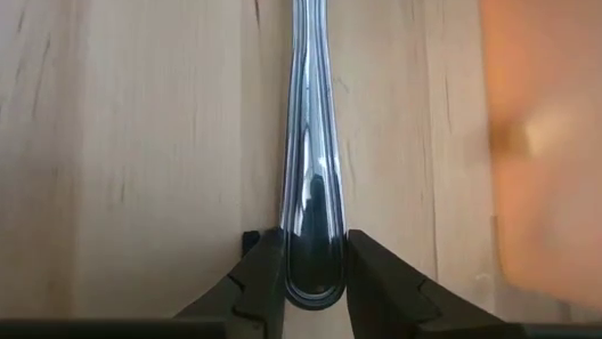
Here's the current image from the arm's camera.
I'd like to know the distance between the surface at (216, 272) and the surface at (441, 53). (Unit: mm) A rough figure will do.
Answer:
~117 mm
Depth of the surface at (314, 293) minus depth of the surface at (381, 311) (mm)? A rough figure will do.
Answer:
~22 mm
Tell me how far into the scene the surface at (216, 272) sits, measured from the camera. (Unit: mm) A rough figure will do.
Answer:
~85 mm
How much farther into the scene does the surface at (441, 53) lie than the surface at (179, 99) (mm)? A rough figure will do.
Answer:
~56 mm
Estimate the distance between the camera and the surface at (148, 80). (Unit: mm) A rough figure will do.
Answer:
~86 mm
